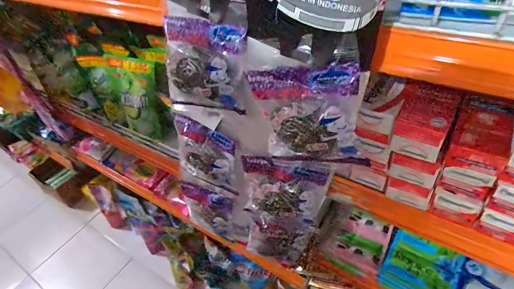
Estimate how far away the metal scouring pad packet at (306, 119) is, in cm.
26.4
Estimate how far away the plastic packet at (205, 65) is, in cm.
29.8
